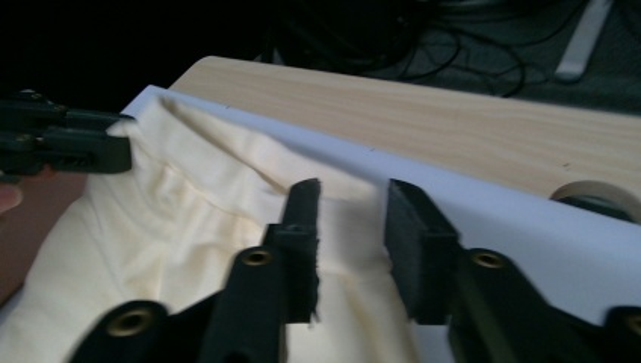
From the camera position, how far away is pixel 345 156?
274 millimetres

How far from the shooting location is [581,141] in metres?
0.231

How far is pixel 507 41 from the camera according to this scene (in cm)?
122.6

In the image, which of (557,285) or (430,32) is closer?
(557,285)

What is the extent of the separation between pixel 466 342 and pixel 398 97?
0.289 meters

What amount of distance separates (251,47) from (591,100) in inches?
42.84

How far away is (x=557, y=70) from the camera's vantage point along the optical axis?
1035 millimetres

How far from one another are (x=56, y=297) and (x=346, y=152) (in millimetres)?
286

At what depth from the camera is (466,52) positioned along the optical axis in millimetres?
1277

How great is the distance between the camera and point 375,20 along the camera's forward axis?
1.223 metres

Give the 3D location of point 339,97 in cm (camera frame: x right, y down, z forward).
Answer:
(2.1, -9.1, 35.6)

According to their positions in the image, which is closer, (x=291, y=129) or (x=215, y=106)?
(x=291, y=129)

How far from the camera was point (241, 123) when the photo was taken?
0.357 meters

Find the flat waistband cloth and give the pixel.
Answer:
[227, 188]

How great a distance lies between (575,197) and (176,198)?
0.287 m

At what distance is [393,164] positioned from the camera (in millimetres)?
253

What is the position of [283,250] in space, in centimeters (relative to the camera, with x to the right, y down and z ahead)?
(-0.8, 1.5, 7.1)

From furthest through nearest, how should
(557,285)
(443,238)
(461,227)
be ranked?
(461,227) > (557,285) > (443,238)
